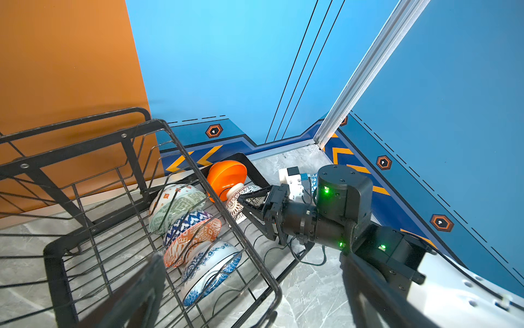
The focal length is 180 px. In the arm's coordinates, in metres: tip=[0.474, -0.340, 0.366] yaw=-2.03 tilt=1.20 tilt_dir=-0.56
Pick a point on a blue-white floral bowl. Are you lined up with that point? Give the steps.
Blue-white floral bowl: at (222, 254)
Going straight down, the gripper lands at: (208, 316)
Offset right in the image ≈ 0.005 m
Offset up in the image ≈ 0.068 m
Image right, in the arm's axes = (cos(yaw), sin(yaw)) = (cos(-2.03), sin(-2.03)) = (-0.443, -0.896)
Image up, in the arm's axes = (-sin(yaw), cos(yaw)) = (0.896, -0.443)
Move = offset right × image right + offset up × image up = 0.005 × (-0.443, -0.896) + 0.068 × (0.896, -0.443) = (0.059, -0.035) m
New position = tip + move = (0.474, -0.340) + (0.059, -0.035) = (0.533, -0.375) m
Distance to move = √(0.059² + (-0.035)²) = 0.069 m
Lined up (within 0.02 m)? 0.069 ≥ 0.02, so no
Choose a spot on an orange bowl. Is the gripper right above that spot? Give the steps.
Orange bowl: at (228, 172)
Going straight down, the gripper lands at: (208, 316)
Offset right in the image ≈ 0.002 m
Offset up in the image ≈ 0.238 m
Image right, in the arm's axes = (cos(yaw), sin(yaw)) = (cos(-2.03), sin(-2.03)) = (-0.443, -0.896)
Image up, in the arm's axes = (-sin(yaw), cos(yaw)) = (0.896, -0.443)
Move = offset right × image right + offset up × image up = 0.002 × (-0.443, -0.896) + 0.238 × (0.896, -0.443) = (0.212, -0.107) m
New position = tip + move = (0.474, -0.340) + (0.212, -0.107) = (0.686, -0.447) m
Distance to move = √(0.212² + (-0.107)²) = 0.237 m
Lined up (within 0.02 m)? 0.237 ≥ 0.02, so no
